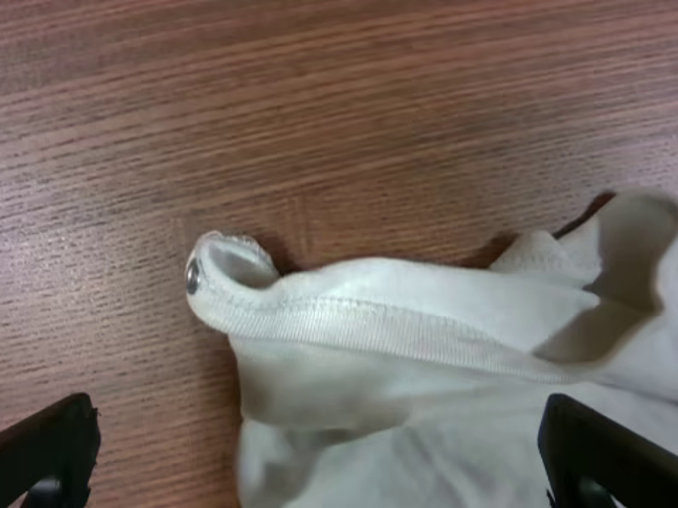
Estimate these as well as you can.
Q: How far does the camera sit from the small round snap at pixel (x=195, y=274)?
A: 0.130 metres
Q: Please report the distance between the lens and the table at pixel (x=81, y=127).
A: 0.135 metres
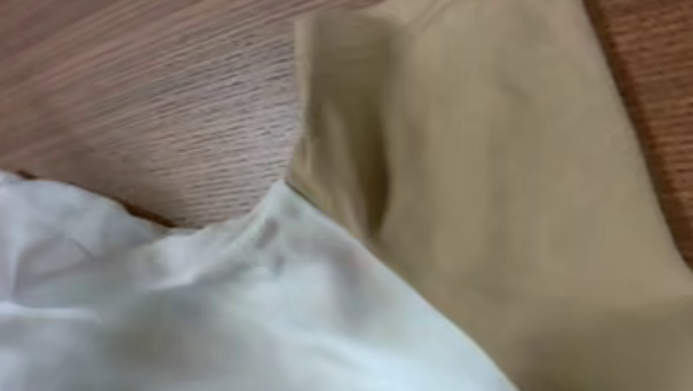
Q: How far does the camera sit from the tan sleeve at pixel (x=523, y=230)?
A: 0.136 metres
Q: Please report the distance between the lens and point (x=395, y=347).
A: 0.152 metres
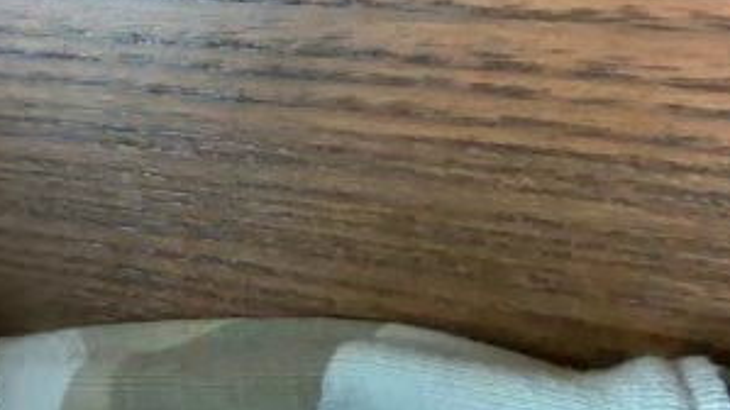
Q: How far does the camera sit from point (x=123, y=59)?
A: 0.094 metres
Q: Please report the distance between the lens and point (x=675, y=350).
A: 0.082 metres
